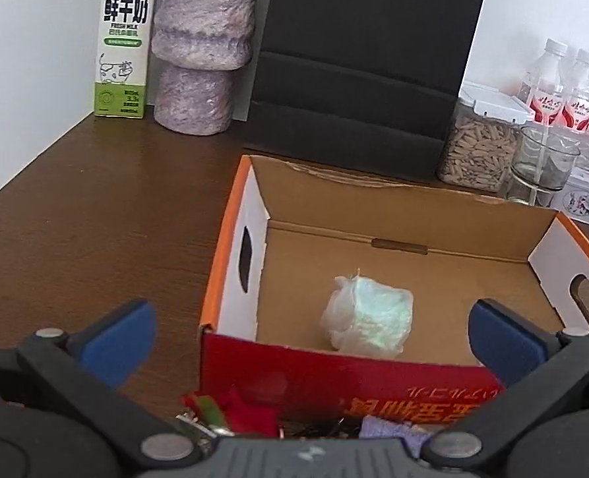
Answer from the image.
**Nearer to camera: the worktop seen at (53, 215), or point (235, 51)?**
the worktop seen at (53, 215)

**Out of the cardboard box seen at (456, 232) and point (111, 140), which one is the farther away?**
point (111, 140)

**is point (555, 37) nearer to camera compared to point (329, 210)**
no

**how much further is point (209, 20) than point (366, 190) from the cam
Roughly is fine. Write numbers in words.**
nine centimetres

